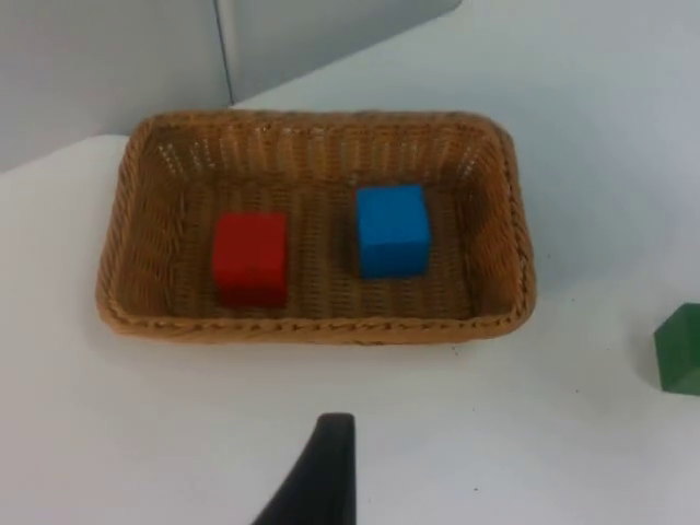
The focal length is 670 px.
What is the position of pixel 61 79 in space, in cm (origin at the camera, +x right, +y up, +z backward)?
(-23.2, 15.5, -53.8)

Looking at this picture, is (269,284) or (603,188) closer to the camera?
(269,284)

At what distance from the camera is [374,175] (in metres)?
0.559

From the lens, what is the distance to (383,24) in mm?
701

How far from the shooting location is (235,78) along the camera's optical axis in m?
0.639

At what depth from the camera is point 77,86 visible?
1.806ft

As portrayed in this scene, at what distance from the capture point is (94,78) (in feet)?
1.817

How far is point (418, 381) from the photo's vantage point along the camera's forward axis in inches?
19.20

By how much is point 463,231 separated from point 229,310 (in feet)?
0.645

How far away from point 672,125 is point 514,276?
284 millimetres

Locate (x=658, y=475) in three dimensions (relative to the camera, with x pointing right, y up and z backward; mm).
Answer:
(206, -136, -458)

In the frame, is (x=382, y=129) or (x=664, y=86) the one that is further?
(x=664, y=86)

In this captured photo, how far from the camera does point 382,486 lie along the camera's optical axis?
449 mm

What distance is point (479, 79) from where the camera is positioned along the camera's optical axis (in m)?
0.648

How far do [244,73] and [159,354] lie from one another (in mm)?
293

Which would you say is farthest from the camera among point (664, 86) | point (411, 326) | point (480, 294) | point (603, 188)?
point (664, 86)

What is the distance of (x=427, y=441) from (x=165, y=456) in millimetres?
178

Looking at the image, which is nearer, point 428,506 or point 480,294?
point 428,506

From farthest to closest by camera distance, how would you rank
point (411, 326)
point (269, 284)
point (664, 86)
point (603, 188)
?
point (664, 86) → point (603, 188) → point (269, 284) → point (411, 326)

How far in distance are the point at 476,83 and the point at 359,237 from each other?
0.835ft

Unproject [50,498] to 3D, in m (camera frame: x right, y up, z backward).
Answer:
(-0.197, -0.145, -0.439)

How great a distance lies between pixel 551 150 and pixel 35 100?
43.6cm

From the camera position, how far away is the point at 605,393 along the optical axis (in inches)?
19.19
